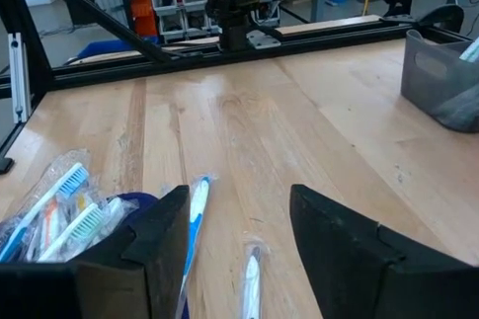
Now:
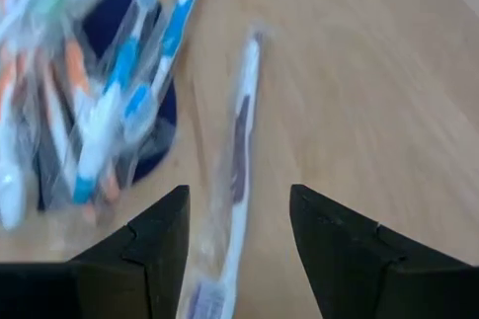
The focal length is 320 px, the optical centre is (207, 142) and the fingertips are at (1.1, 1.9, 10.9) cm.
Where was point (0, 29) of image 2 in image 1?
[44, 256]
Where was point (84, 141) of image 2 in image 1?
out of view
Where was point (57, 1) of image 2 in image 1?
[93, 228]
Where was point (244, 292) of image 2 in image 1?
out of view
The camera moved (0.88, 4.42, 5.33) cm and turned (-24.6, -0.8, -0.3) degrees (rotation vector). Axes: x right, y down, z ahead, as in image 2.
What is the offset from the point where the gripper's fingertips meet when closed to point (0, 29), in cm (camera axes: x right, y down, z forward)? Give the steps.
In image 1: (44, 256)
Lens distortion: small
Corrected for the turn = (44, 256) rotated by (24.6, 0.8, 0.3) degrees = (58, 113)
Shift in y = 113 - 29 = 84 px
Pixels from centre = 113 - 142 = -29 px
Depth = (focal length * move down - pixels from centre * move ahead) / shift = (320 * 4.42 - (-29) * 5.33) / 84 = (1414.4 - (-154.57)) / 84 = 1568.97 / 84 = 18.7 cm
Right of the camera ~ -12.3 cm
Down from the camera ~ -6.7 cm
From the fingertips = (right, down, depth) - fingertips = (-12.3, -6.7, 18.7) - (1.1, 1.9, 10.9) = (-13.4, -8.6, 7.8) cm
Between the fingers? no
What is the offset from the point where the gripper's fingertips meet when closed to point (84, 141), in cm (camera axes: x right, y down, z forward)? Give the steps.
In image 1: out of view, so can't triangulate
Depth ~ 15.9 cm
Right of the camera = (x - centre x) * depth / focal length = (84 - 207) * 15.9 / 320 = -6.1 cm
Down from the camera = (y - centre y) * depth / focal length = (141 - 142) * 15.9 / 320 = 0.0 cm
From the fingertips = (right, down, depth) - fingertips = (-6.1, 0.0, 15.9) - (1.1, 1.9, 10.9) = (-7.2, -1.9, 5.0) cm
Between the fingers? no
